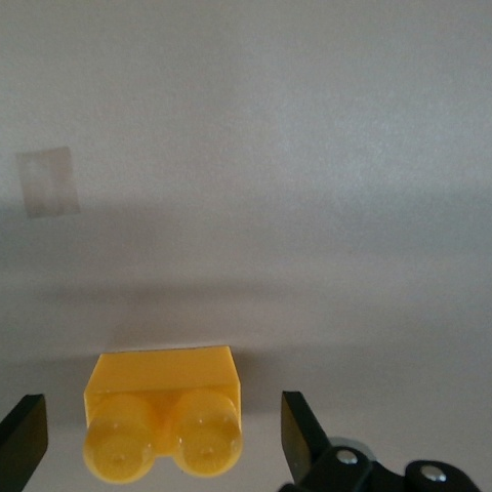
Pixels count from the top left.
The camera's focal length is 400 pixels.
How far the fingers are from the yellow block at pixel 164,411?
0.5 centimetres
